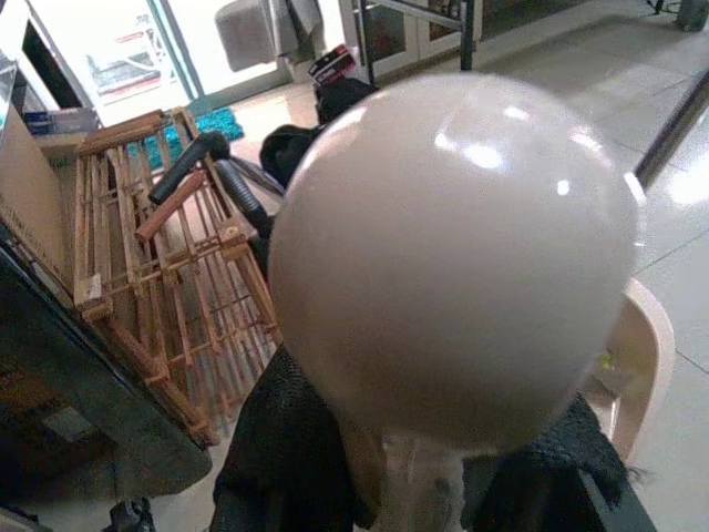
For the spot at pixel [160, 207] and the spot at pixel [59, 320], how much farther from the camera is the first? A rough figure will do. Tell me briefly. Something like 14 centimeters.
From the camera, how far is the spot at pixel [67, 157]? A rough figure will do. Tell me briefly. Depth: 99 centimeters.
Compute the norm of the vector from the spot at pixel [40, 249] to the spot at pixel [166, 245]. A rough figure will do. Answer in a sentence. I get 16 centimeters.
